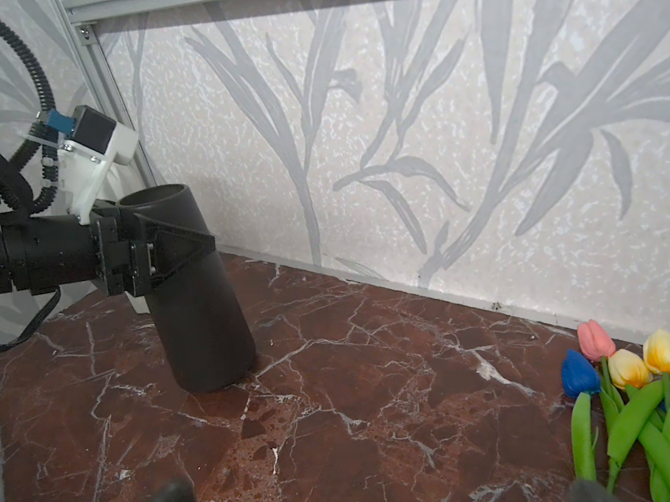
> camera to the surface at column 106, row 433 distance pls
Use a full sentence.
From the lens, the surface at column 106, row 433 is about 0.456 m away.
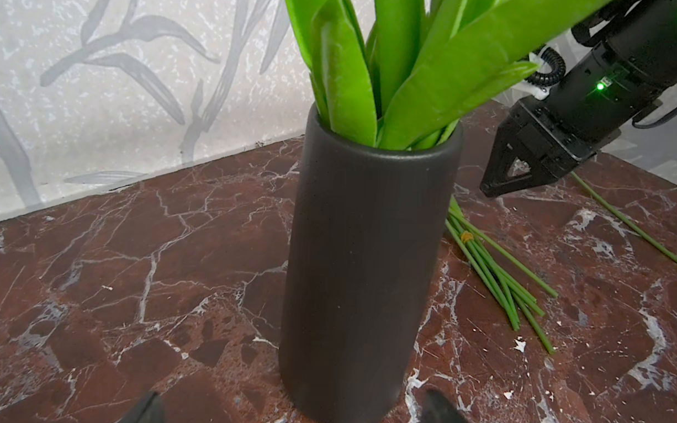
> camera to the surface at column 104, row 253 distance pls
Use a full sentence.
From the lens, the surface at column 104, row 253 is about 0.372 m away.
